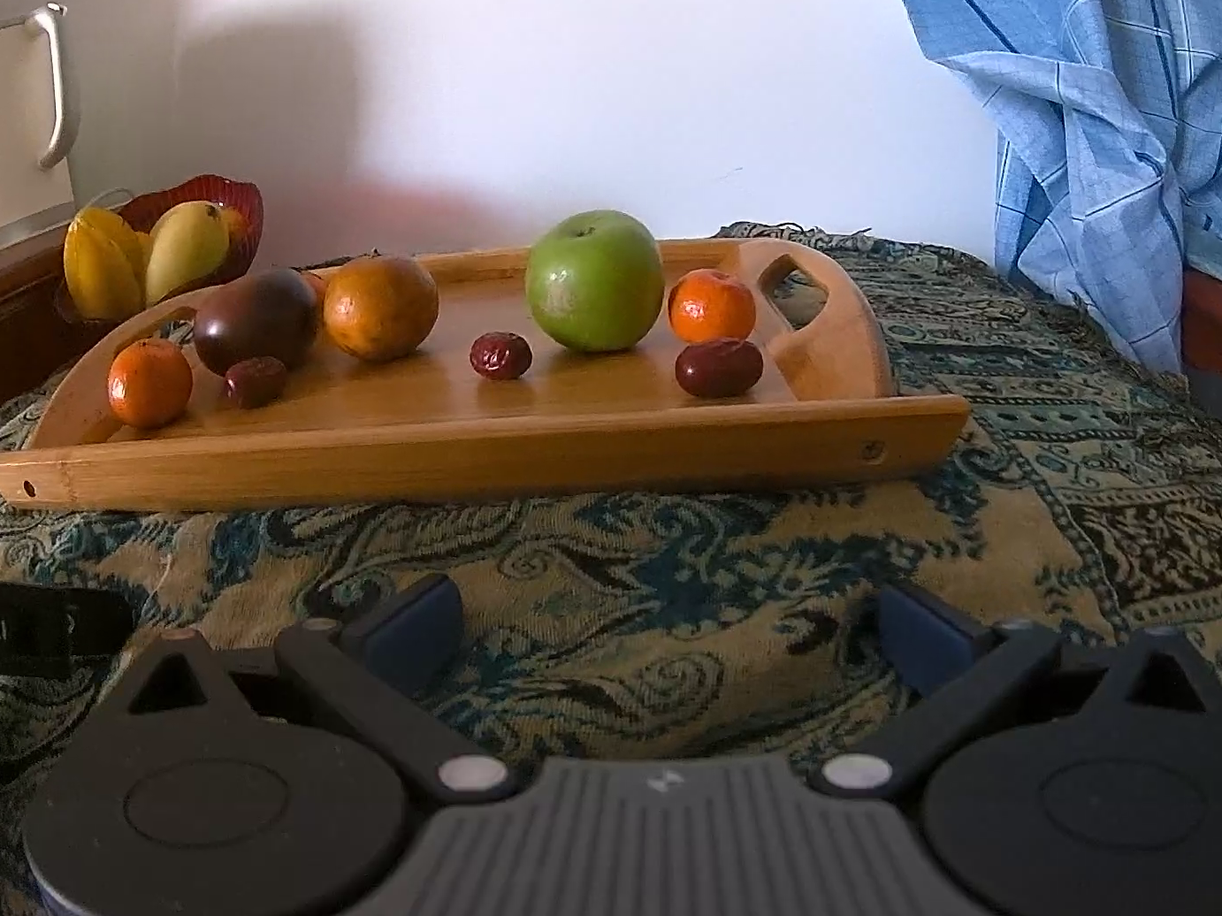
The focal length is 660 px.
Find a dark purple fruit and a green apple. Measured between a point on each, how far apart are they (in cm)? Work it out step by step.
Dark purple fruit: pixel (721, 367), depth ≈ 22.8 cm
Green apple: pixel (594, 283), depth ≈ 25.1 cm
Gap across the image ≈ 5.9 cm
Depth gap = 25.1 - 22.8 = 2.3 cm
Straight-line distance = √(gap across the image² + depth gap²) = √(5.9² + 2.3²) = 6.3 cm
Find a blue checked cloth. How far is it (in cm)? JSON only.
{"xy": [1149, 31], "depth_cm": 47.2}
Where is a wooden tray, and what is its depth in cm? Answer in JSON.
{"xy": [835, 378], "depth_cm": 22.3}
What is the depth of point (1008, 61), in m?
0.443
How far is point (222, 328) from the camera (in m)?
0.245
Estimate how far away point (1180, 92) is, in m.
0.498
